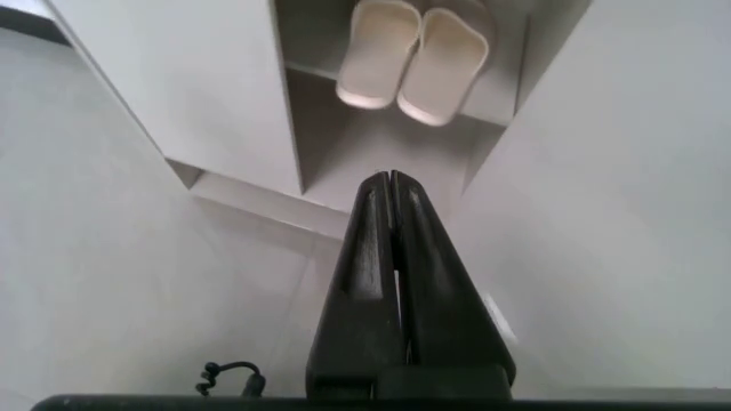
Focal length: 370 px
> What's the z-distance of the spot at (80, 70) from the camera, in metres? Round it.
0.87 m.
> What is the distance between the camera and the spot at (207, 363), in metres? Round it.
0.71 m.
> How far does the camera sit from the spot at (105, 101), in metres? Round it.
0.85 m.
